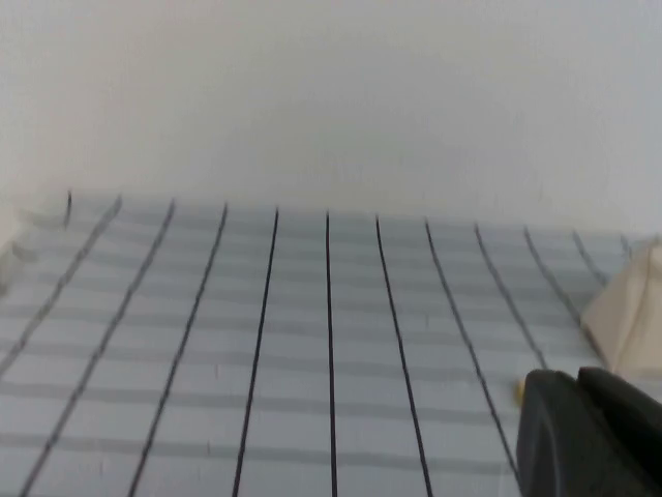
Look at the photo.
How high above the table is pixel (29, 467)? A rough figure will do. 0 inches.
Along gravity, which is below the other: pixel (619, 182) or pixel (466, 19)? Pixel (619, 182).
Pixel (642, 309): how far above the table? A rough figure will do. 2 inches.
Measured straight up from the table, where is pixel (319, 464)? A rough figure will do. 0 inches.
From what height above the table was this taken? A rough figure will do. 10 inches.
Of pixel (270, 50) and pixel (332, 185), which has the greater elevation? Pixel (270, 50).
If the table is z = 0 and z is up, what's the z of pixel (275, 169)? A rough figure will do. 1 inch.
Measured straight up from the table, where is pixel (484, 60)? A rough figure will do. 6 inches.
